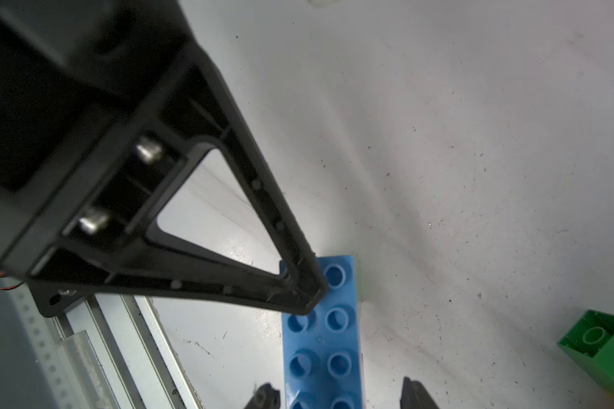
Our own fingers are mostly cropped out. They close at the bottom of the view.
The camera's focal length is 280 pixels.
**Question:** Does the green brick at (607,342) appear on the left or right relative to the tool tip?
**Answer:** right

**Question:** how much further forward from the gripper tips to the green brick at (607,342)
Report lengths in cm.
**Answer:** 6.0 cm

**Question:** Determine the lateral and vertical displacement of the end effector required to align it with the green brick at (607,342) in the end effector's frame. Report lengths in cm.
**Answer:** right: 15.3 cm, down: 3.5 cm

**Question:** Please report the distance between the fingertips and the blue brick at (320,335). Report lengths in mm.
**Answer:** 26 mm

